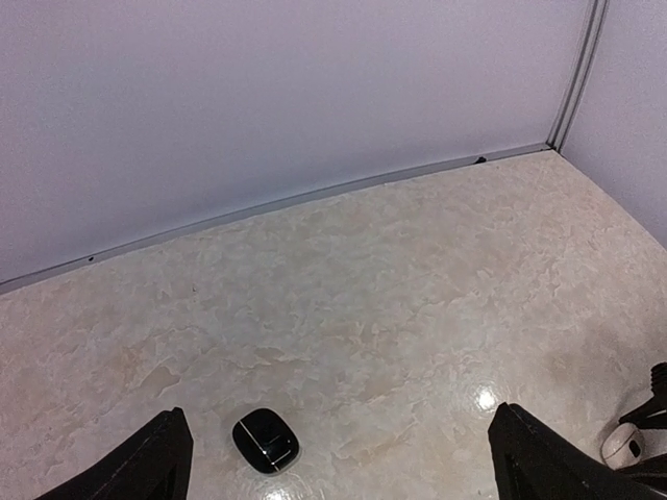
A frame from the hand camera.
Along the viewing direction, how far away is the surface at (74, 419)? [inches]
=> 10.7
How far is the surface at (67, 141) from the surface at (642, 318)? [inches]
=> 29.8
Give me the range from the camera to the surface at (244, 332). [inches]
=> 14.1
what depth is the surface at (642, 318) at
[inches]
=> 14.5
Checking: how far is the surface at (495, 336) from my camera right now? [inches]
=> 14.1
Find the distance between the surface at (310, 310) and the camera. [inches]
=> 14.9
